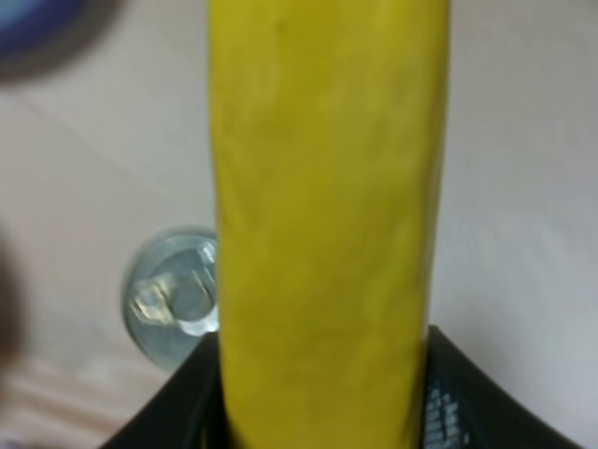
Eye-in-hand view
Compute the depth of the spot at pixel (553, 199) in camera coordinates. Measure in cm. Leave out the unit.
31.4

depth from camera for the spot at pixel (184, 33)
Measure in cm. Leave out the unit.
30.9

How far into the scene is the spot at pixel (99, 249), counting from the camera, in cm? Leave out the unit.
29.9

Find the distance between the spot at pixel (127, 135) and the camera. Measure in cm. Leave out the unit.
30.4

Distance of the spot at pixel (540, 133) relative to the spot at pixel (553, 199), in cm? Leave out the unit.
3.7

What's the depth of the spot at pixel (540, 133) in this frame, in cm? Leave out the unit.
31.6

